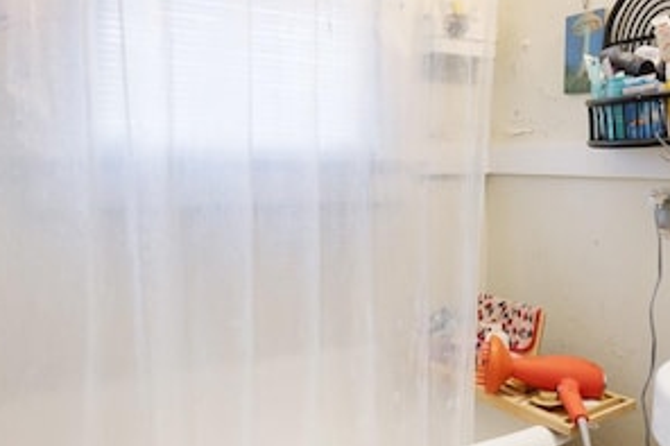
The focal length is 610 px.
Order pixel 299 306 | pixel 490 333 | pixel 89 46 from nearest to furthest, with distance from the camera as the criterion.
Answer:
1. pixel 89 46
2. pixel 299 306
3. pixel 490 333

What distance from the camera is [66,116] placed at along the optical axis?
1108 millimetres

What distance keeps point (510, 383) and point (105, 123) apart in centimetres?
112

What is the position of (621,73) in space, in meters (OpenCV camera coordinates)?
(0.69, -0.36, 1.36)

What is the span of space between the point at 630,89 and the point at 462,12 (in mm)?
431

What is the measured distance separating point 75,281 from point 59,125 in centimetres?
28

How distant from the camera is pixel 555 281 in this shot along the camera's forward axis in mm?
1771

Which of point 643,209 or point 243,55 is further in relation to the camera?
point 643,209

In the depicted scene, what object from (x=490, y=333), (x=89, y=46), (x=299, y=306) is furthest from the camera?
(x=490, y=333)

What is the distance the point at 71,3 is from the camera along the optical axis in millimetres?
1080

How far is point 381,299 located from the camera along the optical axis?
4.48 ft

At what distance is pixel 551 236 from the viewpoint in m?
1.78

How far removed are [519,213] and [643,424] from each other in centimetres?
69

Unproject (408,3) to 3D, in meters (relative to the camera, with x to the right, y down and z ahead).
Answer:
(0.17, -0.48, 1.28)

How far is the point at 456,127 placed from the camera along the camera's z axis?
135 cm

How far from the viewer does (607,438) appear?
5.38 ft

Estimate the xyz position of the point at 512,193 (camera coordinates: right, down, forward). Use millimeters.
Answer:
(590, -101, 1931)

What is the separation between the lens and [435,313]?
4.60ft

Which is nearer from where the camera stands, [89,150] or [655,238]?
[89,150]

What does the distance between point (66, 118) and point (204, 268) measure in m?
0.37

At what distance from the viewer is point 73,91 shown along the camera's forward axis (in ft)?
3.63

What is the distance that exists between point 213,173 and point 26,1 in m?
0.43

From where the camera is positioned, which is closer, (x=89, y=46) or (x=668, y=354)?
(x=89, y=46)
